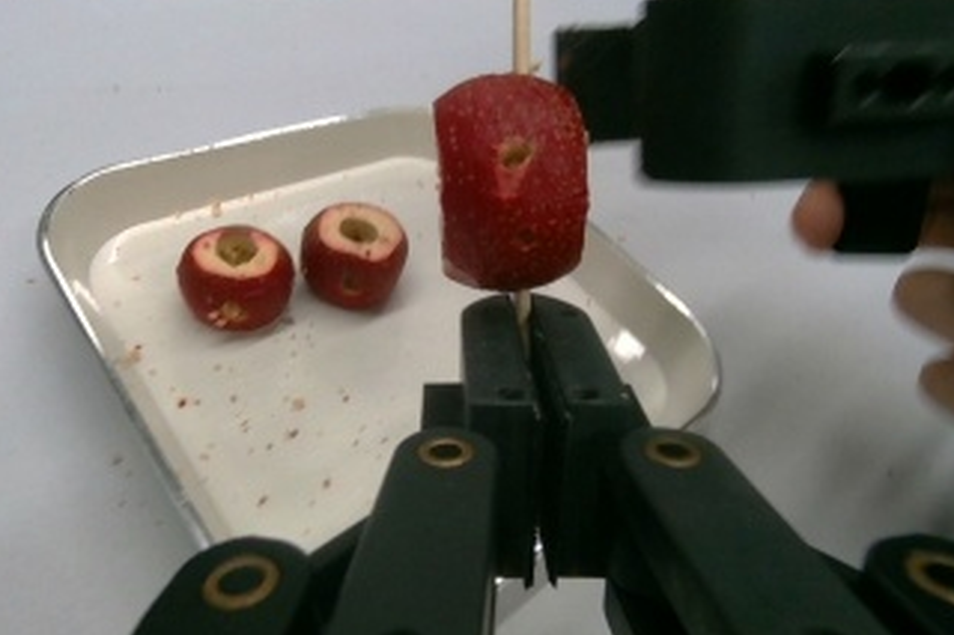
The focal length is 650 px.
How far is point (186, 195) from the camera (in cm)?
19.6
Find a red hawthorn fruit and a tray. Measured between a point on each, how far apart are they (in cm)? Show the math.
Red hawthorn fruit: pixel (508, 126), depth ≈ 8.0 cm
Tray: pixel (275, 409), depth ≈ 16.0 cm
Offset across the image ≈ 6.9 cm
Depth offset = 16.0 - 8.0 = 8.0 cm
Distance = √(offset across the image² + depth offset²) = √(6.9² + 8.0²) = 10.6 cm
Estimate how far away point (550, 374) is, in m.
0.08
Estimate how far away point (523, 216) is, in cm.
8.1
